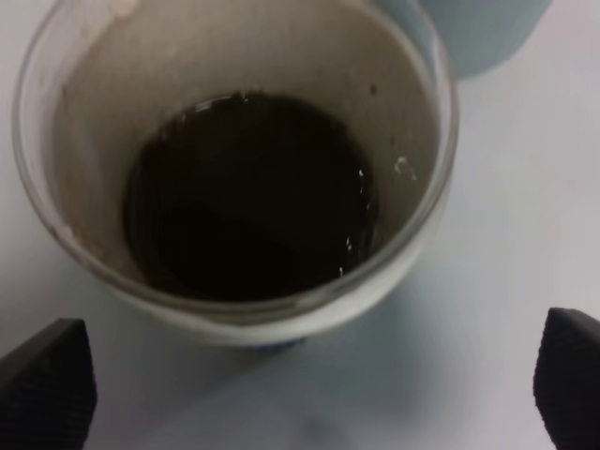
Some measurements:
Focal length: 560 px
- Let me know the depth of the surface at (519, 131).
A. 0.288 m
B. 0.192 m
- B.
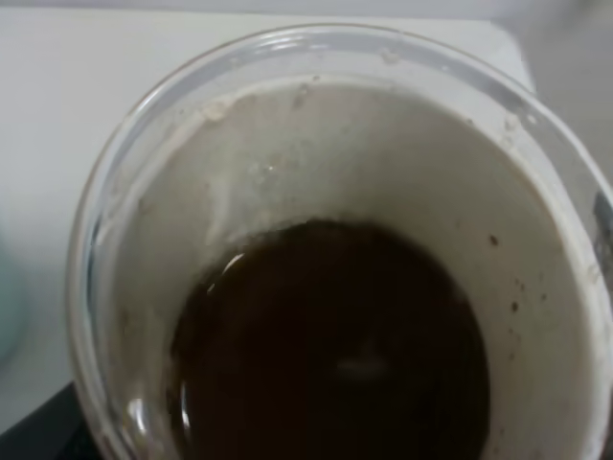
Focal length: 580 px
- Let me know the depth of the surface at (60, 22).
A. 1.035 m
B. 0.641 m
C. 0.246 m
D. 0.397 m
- D.
